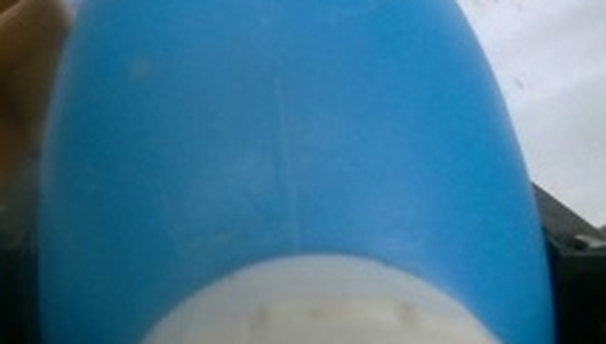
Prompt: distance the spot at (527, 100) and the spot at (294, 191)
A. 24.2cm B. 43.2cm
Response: B. 43.2cm

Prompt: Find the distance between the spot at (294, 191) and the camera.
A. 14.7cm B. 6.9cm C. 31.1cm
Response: B. 6.9cm

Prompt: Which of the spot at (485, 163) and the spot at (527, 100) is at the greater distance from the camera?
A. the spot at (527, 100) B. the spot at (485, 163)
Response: A. the spot at (527, 100)

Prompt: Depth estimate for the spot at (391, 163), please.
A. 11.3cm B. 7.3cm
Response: B. 7.3cm

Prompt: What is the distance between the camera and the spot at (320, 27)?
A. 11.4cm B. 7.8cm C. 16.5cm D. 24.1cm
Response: B. 7.8cm

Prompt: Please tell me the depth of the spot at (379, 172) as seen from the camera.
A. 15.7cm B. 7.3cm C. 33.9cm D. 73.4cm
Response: B. 7.3cm

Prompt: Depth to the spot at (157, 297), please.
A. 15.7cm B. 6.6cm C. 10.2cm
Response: B. 6.6cm

